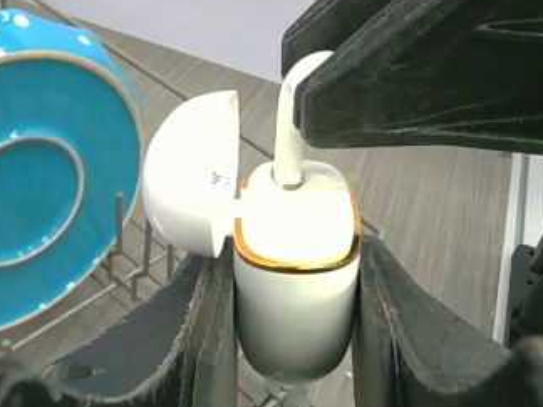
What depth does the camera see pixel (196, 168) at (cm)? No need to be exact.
Along the camera's viewing axis, pixel (196, 168) is 11 cm out.

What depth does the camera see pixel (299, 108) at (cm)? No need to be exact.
Along the camera's viewing axis, pixel (299, 108) is 12 cm out.

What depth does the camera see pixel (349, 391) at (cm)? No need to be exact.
Along the camera's viewing axis, pixel (349, 391) is 46 cm out.

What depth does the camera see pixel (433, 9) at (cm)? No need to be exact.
Along the camera's viewing axis, pixel (433, 9) is 11 cm out.

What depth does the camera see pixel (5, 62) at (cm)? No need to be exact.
Along the camera's viewing axis, pixel (5, 62) is 32 cm out.

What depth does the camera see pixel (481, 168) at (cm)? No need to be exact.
Along the camera's viewing axis, pixel (481, 168) is 70 cm out.

